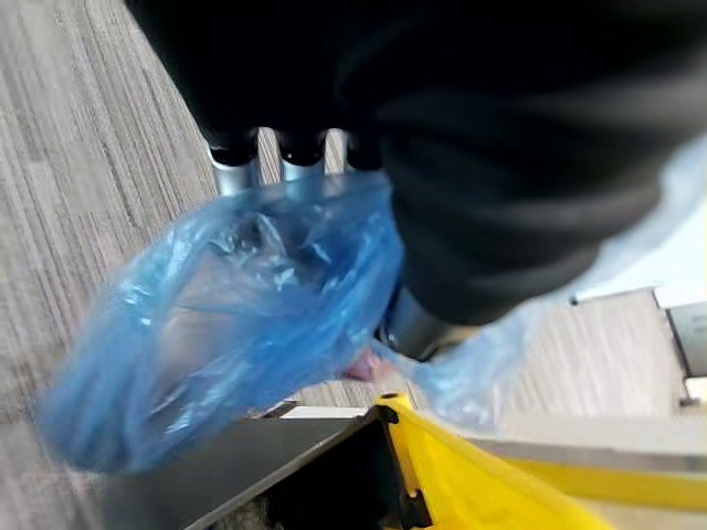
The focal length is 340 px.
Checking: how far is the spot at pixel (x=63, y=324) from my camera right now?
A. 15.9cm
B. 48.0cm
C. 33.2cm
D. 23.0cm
B
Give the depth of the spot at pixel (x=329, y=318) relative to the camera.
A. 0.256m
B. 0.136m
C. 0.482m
B
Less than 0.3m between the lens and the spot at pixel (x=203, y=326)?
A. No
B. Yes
B
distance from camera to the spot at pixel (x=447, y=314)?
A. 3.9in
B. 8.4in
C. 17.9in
A
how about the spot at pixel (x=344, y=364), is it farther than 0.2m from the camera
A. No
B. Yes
A
